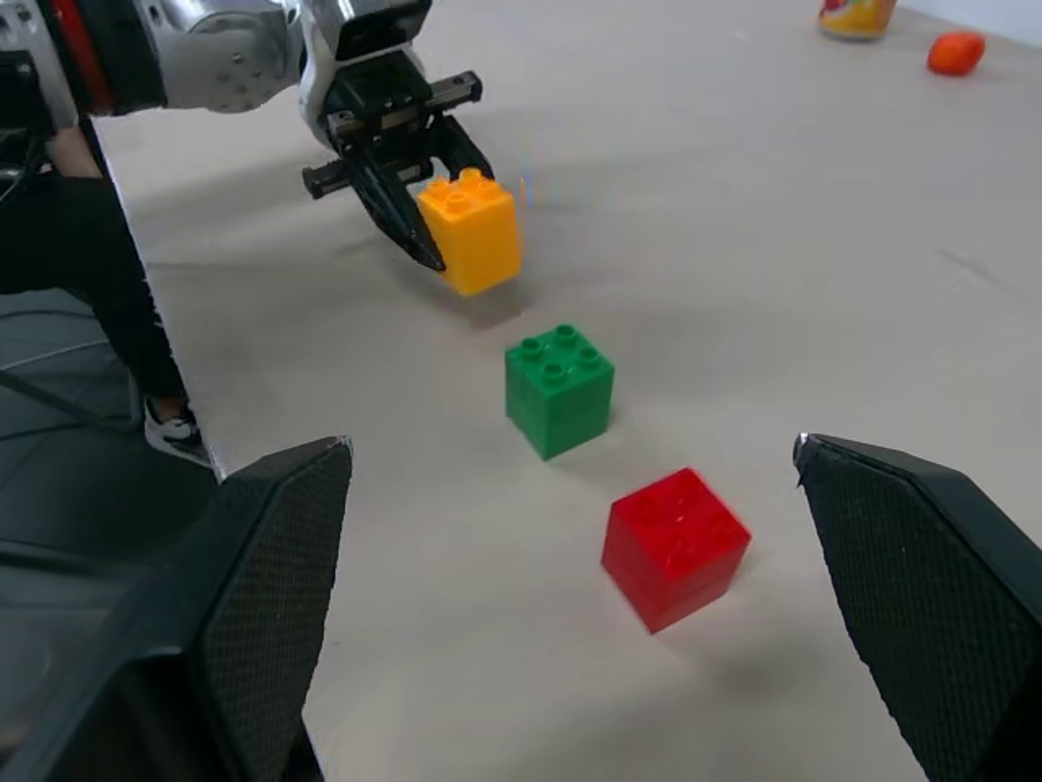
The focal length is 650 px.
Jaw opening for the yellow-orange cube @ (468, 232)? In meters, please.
0.035 meters
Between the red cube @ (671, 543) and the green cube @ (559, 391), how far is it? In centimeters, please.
6.9 centimeters
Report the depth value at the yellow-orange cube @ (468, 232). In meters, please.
0.261 meters
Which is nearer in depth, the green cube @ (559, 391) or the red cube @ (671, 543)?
the red cube
